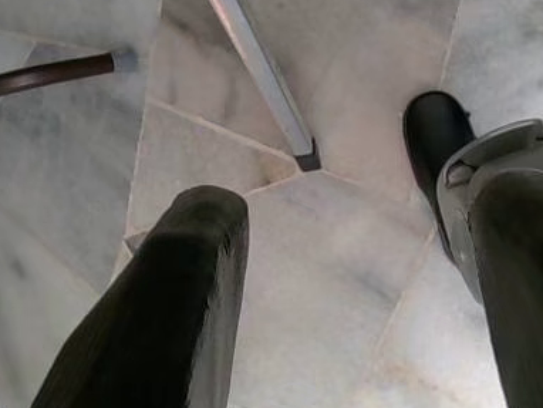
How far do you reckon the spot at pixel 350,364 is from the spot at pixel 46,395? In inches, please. About 25.0 inches apart.
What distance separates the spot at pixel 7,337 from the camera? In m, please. About 0.765 metres from the camera.
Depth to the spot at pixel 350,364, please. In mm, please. I'd estimate 666 millimetres.
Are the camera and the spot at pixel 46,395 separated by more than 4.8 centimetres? yep
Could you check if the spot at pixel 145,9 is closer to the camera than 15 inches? nope
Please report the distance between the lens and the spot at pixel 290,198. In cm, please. Roughly 64.1 centimetres from the viewpoint.
